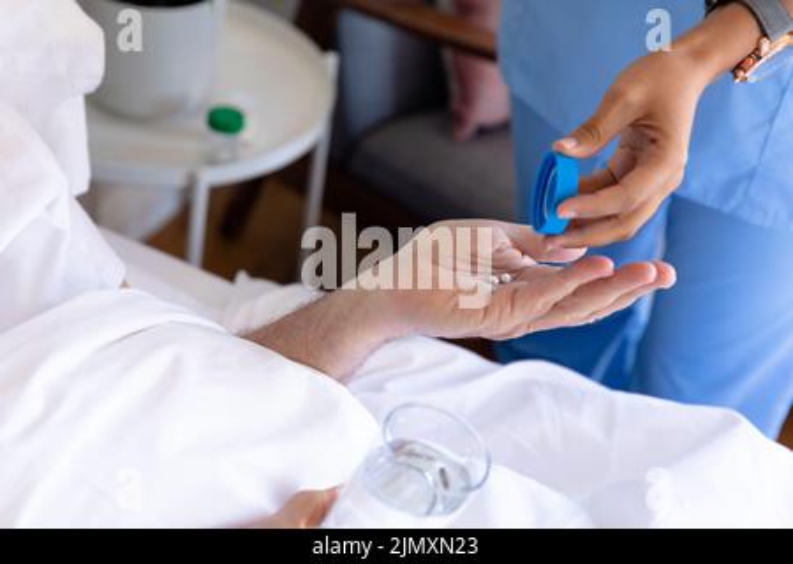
Looking at this photo, what's the depth of the white container with green cap near (226, 133)? Answer: Approx. 1.6 m
For the glass of water near (415, 473) and the spot at (422, 178), whose distance to the camera is larger? Answer: The spot at (422, 178)
Let me check the distance from the blue bottle cap near (554, 192) to the white container with green cap near (226, 133). Answer: Approx. 0.5 m
Guess how far the blue bottle cap near (554, 192) is from the lens. Answer: Approx. 1.2 m
Depth-wise, how much farther is the spot at (103, 124) than the spot at (770, 143)? Answer: Approx. 0.3 m
Compute the norm of the vector from the glass of water near (415, 473) to the spot at (770, 143). Answer: Approx. 0.5 m
how far is it the spot at (422, 178) to the spot at (103, 124) Answer: Approx. 0.4 m
